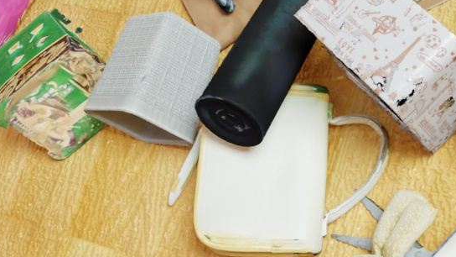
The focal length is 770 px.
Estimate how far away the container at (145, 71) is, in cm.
78.9
